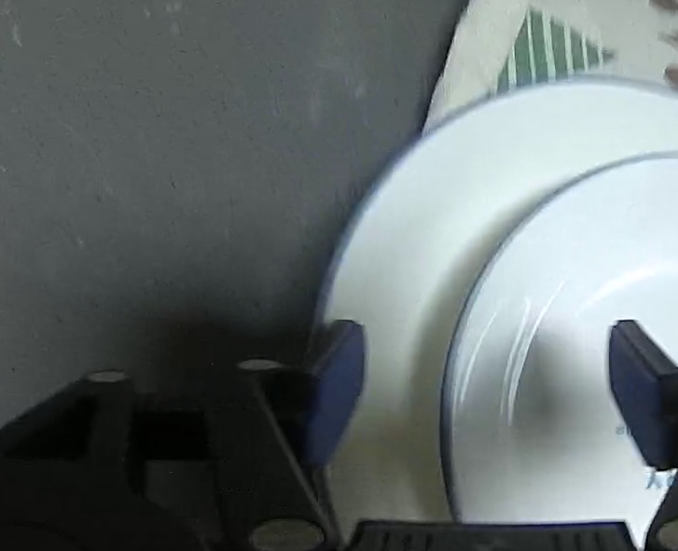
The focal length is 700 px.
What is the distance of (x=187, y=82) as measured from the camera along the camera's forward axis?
242mm

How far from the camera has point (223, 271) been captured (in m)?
0.223

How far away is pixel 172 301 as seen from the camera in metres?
0.218

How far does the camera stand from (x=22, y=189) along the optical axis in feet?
0.729

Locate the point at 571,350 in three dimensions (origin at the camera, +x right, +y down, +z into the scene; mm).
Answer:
(60, 21, 175)

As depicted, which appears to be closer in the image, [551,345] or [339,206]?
[551,345]

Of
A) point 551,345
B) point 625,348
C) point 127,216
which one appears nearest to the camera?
point 625,348

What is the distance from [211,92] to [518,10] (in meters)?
0.117

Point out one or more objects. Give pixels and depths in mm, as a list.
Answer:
- desk (32,105): 231 mm

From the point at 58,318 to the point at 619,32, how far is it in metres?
0.251

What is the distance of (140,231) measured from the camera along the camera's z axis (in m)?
0.224

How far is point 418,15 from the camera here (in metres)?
0.265

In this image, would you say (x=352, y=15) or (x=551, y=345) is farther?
(x=352, y=15)

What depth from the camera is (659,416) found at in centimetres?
10.5

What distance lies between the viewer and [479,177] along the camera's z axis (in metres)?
0.188

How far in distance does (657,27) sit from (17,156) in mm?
274

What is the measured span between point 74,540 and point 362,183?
0.614ft

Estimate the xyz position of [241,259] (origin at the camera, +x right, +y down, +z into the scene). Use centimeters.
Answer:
(-3.2, -0.5, 22.5)
